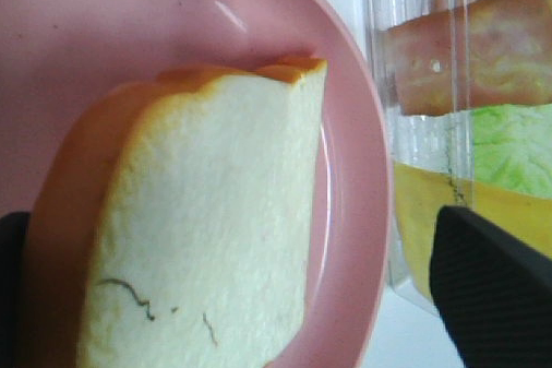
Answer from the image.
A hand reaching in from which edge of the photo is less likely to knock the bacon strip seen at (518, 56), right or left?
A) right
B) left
B
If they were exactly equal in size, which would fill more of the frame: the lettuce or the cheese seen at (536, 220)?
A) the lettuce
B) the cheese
B
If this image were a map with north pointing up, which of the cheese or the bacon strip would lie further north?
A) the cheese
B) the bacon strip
B
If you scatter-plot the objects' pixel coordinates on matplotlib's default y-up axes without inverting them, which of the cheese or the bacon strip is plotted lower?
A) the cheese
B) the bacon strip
B
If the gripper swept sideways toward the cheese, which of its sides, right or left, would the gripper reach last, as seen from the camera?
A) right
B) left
A
